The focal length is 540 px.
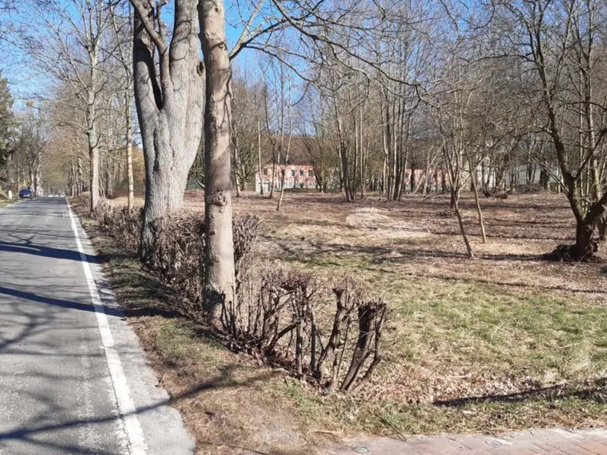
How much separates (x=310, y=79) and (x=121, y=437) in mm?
6440

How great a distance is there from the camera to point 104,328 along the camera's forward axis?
643 centimetres

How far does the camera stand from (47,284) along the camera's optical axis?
911cm

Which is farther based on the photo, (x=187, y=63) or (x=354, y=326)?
(x=187, y=63)

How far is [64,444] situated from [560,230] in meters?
17.2

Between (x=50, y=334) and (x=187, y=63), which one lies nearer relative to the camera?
(x=50, y=334)

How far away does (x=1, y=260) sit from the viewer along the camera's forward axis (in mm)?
11868

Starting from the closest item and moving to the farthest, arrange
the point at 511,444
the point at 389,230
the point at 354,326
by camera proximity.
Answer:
the point at 511,444, the point at 354,326, the point at 389,230

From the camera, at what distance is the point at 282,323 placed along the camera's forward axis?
243 inches

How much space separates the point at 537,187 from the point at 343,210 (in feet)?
61.1

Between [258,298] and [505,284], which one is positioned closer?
[258,298]

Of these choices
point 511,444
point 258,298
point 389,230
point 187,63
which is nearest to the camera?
point 511,444

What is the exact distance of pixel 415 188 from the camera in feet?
165

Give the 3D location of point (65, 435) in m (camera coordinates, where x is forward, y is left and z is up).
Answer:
(3.60, 1.62, -1.42)

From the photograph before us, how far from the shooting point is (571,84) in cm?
1238

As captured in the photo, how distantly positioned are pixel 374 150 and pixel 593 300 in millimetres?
37686

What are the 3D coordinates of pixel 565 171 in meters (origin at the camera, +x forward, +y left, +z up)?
(12.69, -5.91, 1.26)

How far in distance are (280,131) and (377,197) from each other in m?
9.38

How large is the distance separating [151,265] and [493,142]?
27.0 ft

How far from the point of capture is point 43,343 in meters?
5.72

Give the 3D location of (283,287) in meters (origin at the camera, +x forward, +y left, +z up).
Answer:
(4.93, 0.18, -0.55)

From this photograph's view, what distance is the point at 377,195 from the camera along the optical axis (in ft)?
138

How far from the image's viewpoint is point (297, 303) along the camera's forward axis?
15.6 ft
